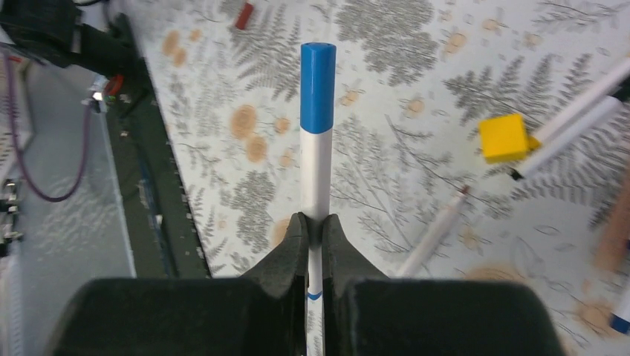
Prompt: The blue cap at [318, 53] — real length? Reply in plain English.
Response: The longest measurement of the blue cap at [318, 53] is around 3.1 centimeters.

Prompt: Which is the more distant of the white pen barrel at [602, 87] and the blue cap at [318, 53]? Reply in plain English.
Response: Looking at the white pen barrel at [602, 87] and the blue cap at [318, 53], the one further back is the white pen barrel.

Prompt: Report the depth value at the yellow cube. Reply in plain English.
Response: From the lens, the yellow cube is about 20.5 centimeters away.

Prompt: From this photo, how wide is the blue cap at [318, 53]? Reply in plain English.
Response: The breadth of the blue cap at [318, 53] is about 1.1 centimeters.

